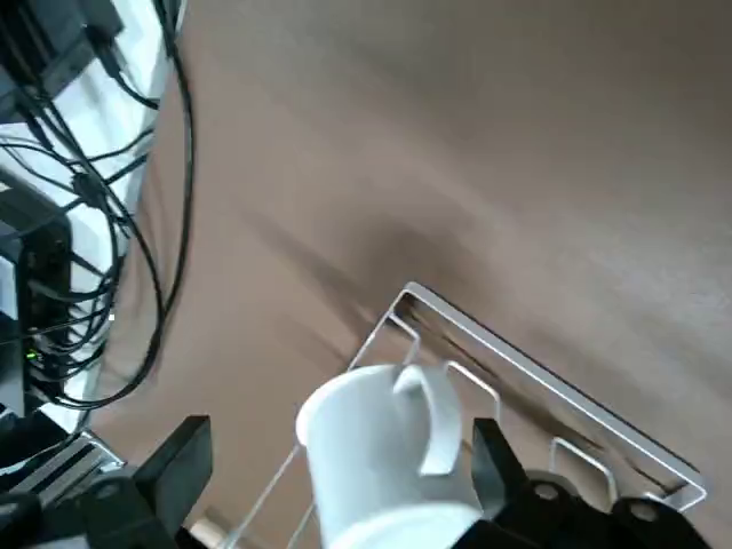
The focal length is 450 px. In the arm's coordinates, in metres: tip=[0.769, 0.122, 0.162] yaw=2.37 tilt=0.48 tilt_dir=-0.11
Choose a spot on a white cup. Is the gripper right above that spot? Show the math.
White cup: pixel (380, 429)
Where the gripper would land: (448, 271)
Offset right in the picture: about 0.006 m, ignoring height (the point only appears left of the landing spot because of the viewpoint)
Offset up in the picture: about -0.016 m
Picture right, in the arm's axes = (cos(yaw), sin(yaw)) = (cos(2.37), sin(2.37)) = (-0.717, 0.697)
Picture up, in the arm's axes = (-sin(yaw), cos(yaw)) = (-0.697, -0.717)
Move = offset right * picture right + offset up * picture up = 0.006 * (-0.717, 0.697) + (-0.016) * (-0.697, -0.717) = (0.007, 0.016) m
Goal = tip + move = (0.769, 0.122) + (0.007, 0.016) = (0.776, 0.138) m
Distance to move = sqrt(0.007^2 + 0.016^2) = 0.017 m
Lined up (within 0.02 m)? 0.017 < 0.02, so yes
